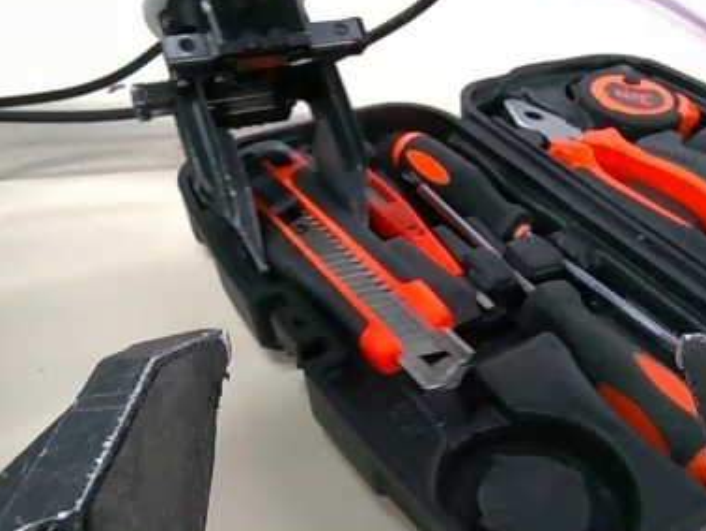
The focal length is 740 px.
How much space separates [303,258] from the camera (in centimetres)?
26.9

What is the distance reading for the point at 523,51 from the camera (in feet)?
1.607

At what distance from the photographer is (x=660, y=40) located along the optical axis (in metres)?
0.517

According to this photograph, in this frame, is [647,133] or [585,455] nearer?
[585,455]

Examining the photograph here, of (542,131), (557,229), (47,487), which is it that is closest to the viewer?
(47,487)

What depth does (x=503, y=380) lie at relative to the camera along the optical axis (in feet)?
0.750

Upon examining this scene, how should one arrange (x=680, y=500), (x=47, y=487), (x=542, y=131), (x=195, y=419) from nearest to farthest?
(x=47, y=487)
(x=195, y=419)
(x=680, y=500)
(x=542, y=131)

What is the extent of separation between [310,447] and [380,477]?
0.032 m

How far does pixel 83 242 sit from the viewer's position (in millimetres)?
321

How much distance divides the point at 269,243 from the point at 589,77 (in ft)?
0.748

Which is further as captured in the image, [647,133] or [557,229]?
[647,133]

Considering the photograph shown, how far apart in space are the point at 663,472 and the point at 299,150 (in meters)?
0.207

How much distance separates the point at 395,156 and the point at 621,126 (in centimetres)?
11.9

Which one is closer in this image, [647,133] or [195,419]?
[195,419]

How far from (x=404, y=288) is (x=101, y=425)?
0.197 metres

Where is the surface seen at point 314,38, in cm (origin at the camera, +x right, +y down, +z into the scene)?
(-1.3, -8.2, 27.9)

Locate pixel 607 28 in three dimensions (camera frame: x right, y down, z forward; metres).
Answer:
(0.182, -0.168, 0.532)

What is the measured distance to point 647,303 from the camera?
26.9cm

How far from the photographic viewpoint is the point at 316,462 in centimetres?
22.8

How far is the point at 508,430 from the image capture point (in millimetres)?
220

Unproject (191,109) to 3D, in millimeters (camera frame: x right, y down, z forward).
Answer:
(-58, -56, 278)

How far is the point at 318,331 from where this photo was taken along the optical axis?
0.244 m
